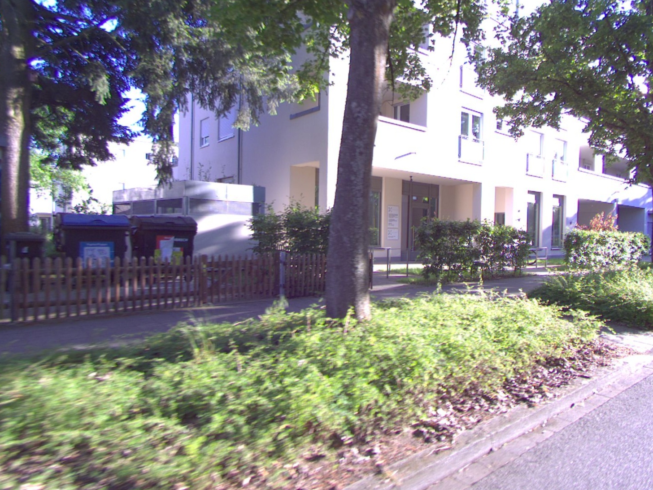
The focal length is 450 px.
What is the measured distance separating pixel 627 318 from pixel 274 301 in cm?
617

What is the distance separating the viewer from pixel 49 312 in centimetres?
616

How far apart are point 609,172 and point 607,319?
25853 mm

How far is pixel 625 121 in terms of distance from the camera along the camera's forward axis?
990cm

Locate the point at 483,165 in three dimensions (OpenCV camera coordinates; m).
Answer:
(7.11, -3.45, 19.86)

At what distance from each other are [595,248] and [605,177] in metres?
13.5

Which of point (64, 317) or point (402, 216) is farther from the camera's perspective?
point (402, 216)

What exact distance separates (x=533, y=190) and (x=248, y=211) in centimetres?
1616

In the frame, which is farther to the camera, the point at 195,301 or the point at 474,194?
the point at 474,194

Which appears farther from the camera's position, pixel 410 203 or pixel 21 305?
pixel 410 203

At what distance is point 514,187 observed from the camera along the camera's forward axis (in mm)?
21676

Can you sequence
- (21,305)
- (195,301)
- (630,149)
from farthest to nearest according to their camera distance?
(630,149) → (195,301) → (21,305)

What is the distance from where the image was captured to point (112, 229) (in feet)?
30.1

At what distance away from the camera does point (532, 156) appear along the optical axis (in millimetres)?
22458

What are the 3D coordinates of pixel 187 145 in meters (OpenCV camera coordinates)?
(-7.48, -5.17, 24.23)

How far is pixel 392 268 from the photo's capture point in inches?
590

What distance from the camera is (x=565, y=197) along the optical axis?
2527 cm

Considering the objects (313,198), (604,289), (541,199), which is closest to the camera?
(604,289)

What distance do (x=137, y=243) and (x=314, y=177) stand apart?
27.4 ft

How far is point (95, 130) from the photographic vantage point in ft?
51.3

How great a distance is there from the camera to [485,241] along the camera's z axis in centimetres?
1301

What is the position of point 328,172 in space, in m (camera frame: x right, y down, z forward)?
(0.08, -2.27, 14.46)

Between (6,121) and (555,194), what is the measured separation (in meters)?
24.7
